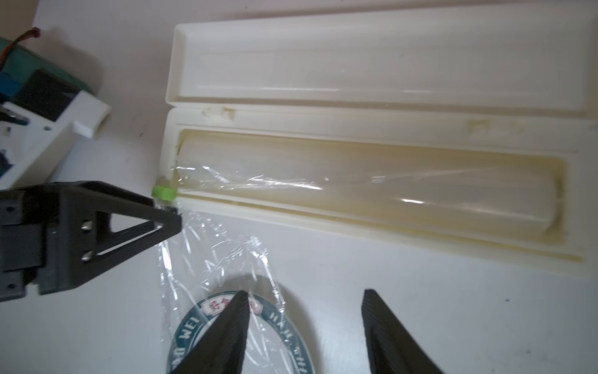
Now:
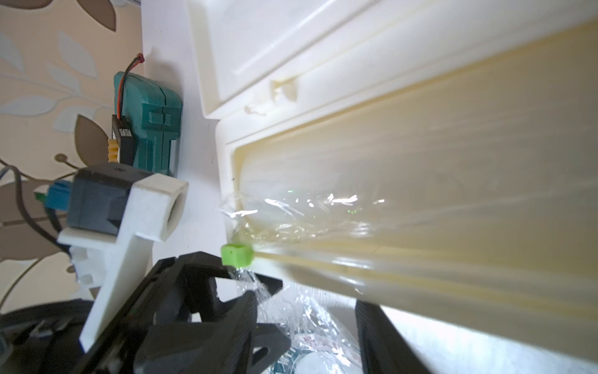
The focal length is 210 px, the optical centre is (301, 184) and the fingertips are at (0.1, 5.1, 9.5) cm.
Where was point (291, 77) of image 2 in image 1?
[233, 109]
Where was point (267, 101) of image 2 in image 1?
[217, 114]
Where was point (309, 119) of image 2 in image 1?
[241, 132]
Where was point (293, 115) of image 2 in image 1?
[231, 127]
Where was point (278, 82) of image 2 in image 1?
[226, 108]
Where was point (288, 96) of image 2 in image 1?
[230, 117]
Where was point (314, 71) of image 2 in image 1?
[249, 112]
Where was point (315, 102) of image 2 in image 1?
[246, 126]
